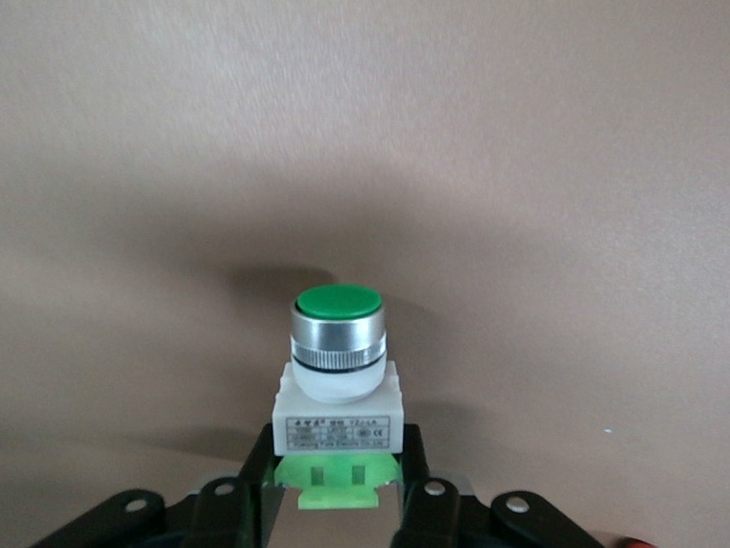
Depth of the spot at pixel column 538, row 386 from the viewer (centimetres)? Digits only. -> 16.9
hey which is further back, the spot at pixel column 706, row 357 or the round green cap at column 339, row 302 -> spot at pixel column 706, row 357
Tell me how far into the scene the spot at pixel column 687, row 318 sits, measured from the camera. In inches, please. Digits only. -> 6.7
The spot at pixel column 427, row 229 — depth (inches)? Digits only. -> 5.9
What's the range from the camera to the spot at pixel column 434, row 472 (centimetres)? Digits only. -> 16.1
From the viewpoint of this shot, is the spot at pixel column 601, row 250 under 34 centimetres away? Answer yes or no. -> yes
